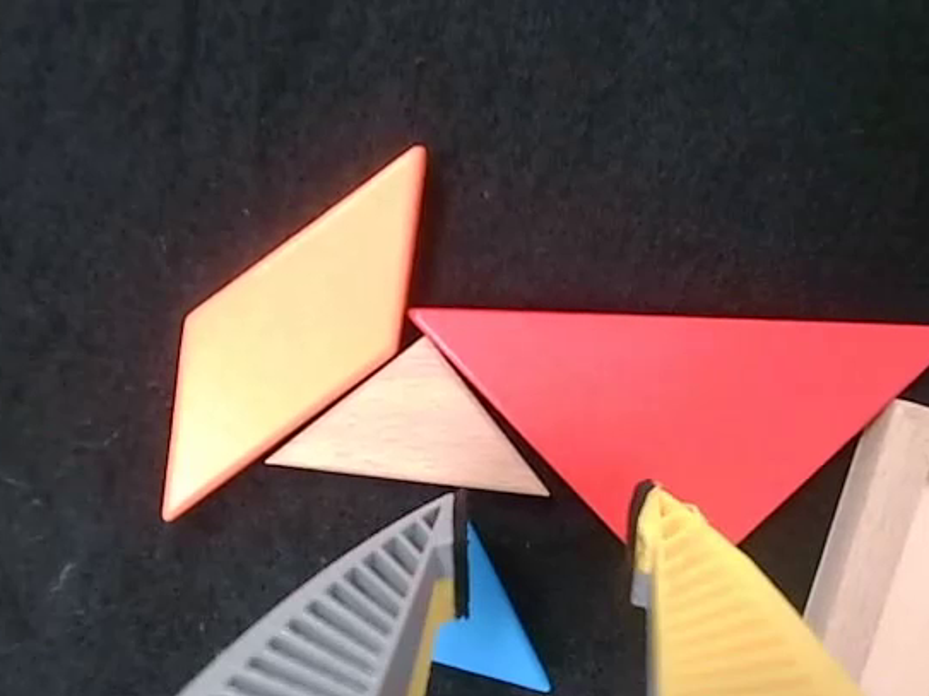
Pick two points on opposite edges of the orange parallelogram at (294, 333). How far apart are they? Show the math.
True span ≈ 2.5 cm
Edge pixels: (247, 270), (340, 395)
Span in the image = √((340 - 247)² + (395 - 270)²) = 156 px
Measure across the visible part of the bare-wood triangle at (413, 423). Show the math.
True span ≈ 2.4 cm
Edge pixels: (406, 479), (424, 336)
Span in the image = √((424 - 406)² + (479 - 336)²) = 144 px
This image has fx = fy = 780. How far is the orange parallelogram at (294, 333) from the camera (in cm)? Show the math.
Distance from the camera = focal length · true span / span in the image = 780 · 2.5 / 156 = 12.5 cm
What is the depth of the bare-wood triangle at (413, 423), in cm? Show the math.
Distance from the camera = focal length · true span / span in the image = 780 · 2.4 / 144 = 13.0 cm
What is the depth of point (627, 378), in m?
0.13
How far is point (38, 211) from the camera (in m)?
0.13
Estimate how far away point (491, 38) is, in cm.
13.4
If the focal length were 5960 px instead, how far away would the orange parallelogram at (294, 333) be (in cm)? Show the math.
Distance from the camera = focal length · true span / span in the image = 5960 · 2.5 / 156 = 95.5 cm
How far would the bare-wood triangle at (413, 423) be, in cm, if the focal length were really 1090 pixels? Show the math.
Distance from the camera = focal length · true span / span in the image = 1090 · 2.4 / 144 = 18.2 cm
